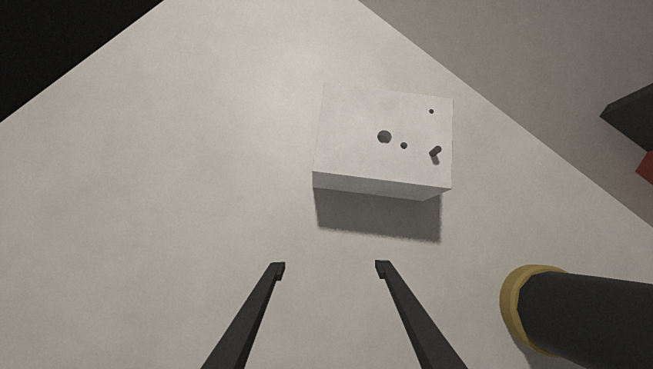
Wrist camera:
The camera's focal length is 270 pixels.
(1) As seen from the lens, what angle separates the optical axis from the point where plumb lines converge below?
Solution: 13°.
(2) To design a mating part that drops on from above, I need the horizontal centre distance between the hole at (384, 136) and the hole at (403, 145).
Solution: 0.8 in.
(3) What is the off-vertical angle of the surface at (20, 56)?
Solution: 0°.
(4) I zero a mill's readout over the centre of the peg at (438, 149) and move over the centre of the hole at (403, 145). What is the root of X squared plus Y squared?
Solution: 1.1 in.
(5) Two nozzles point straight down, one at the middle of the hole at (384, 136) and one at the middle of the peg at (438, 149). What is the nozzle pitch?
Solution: 1.9 in.
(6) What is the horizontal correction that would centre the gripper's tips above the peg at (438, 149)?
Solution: 5.6 in.
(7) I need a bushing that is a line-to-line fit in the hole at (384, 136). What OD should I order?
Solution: 0.6 in.
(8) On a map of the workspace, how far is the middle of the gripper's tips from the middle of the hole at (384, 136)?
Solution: 5.0 in.
